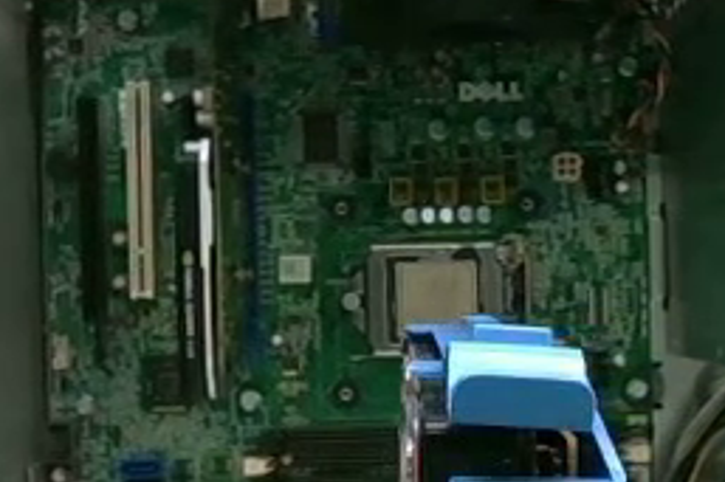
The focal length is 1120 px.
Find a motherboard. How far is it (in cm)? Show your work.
Location: (289, 176)
Edges: (47, 288), (651, 273)
Span in pixels = √((651 − 47)² + (288 − 273)²) = 604 px
True span ≈ 24.3 cm
Distance = focal length × true span / span in pixels = 1120 × 24.3 / 604 = 45.1 cm
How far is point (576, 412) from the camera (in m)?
0.13
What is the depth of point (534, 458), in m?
0.13
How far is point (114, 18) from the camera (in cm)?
44.7
